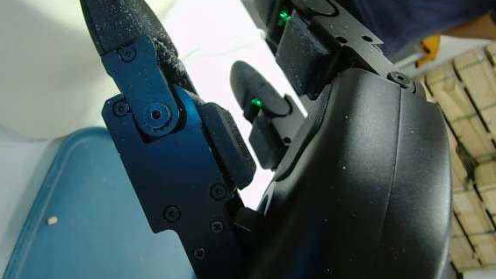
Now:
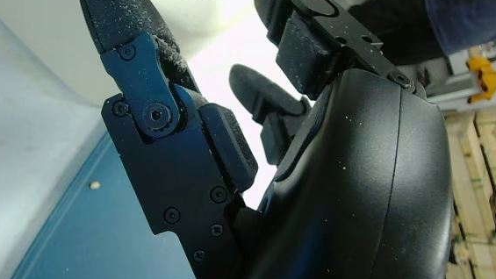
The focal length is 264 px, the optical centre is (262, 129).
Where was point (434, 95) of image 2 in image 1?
hidden
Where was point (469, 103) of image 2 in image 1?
[417, 67]
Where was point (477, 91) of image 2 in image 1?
[421, 55]
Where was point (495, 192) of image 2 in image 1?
[459, 142]
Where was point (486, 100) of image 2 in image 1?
[431, 61]
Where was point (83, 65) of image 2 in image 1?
[10, 99]
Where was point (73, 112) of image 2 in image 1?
[12, 151]
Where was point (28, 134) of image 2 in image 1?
out of view
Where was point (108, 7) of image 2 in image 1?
on the gripper
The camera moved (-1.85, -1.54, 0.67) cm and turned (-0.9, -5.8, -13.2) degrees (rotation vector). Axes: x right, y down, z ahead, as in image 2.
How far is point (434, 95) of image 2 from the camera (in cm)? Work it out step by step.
Same point in image 1: hidden, so can't triangulate
Depth ≈ 251.9 cm
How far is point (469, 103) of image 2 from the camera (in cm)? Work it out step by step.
Same point in image 1: (417, 67)
Lens distortion: small
With the camera's turn undone = (417, 67) rotated by (0.9, 5.8, 13.2) degrees = (467, 101)
Shift in x = 467 − 469 = -2 px, too small to triangulate
Depth ≈ 234.4 cm
